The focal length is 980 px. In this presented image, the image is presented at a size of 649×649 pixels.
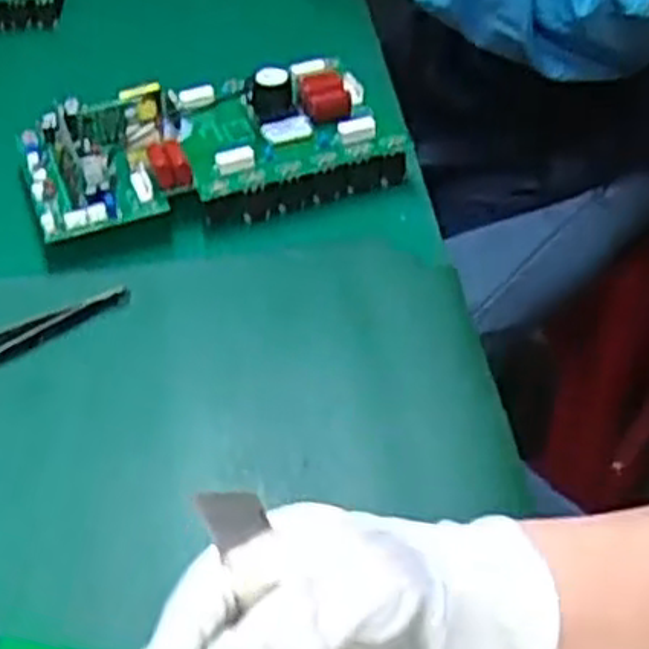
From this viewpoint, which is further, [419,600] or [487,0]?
[487,0]

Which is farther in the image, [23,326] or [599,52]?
[599,52]

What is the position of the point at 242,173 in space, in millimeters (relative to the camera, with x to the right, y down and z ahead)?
(-49, -90, 584)

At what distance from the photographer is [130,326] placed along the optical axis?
519 mm

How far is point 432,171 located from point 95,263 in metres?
0.50

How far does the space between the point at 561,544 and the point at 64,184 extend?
368 mm

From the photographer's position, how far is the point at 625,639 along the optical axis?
347mm

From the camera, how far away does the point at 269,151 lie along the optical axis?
591 mm

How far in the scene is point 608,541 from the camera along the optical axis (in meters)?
0.37

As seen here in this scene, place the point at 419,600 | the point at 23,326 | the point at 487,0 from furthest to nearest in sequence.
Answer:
1. the point at 487,0
2. the point at 23,326
3. the point at 419,600

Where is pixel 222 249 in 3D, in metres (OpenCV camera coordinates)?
(-0.060, -0.044, 0.572)

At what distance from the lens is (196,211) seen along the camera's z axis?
1.908 feet

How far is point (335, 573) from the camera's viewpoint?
11.79 inches

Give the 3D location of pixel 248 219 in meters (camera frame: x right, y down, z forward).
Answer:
(-0.047, -0.064, 0.593)

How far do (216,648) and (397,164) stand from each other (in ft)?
1.33

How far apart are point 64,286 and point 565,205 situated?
520 mm

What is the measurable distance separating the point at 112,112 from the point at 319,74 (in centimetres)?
13.5

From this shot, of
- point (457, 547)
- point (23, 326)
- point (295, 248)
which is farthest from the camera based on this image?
point (295, 248)

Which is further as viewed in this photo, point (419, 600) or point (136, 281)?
point (136, 281)

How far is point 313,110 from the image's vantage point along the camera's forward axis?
2.037ft

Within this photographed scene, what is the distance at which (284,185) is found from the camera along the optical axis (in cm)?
59.3

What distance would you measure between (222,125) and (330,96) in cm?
7.1

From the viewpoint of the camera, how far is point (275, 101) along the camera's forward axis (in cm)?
61.1
